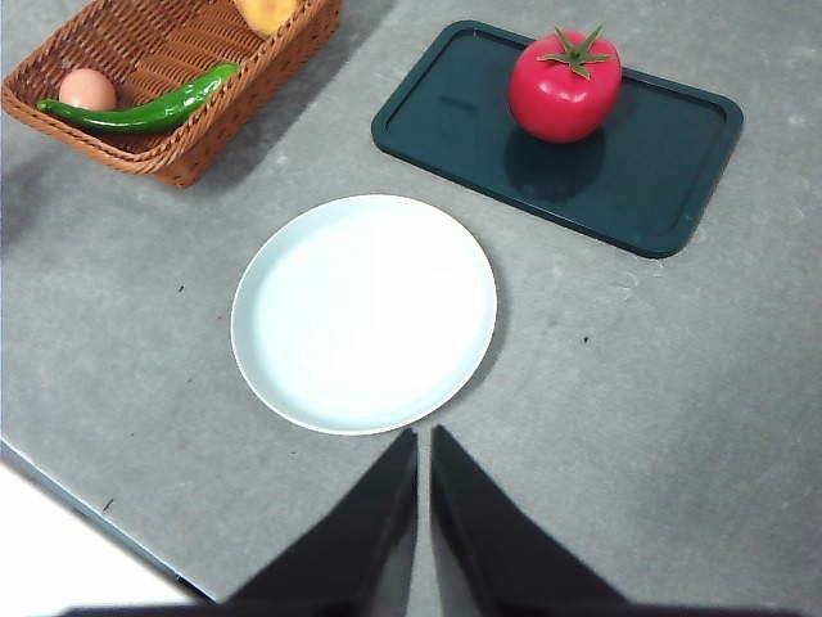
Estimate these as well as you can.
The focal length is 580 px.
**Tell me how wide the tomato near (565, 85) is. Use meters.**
Best guess: 0.081 m.

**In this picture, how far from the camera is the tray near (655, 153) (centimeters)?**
Somewhere near 45.2 cm.

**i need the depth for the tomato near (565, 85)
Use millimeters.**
It's about 413 mm away.

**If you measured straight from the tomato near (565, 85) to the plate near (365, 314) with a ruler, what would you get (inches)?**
That's roughly 8.5 in.

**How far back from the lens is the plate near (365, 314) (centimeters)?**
Estimated at 41.3 cm.

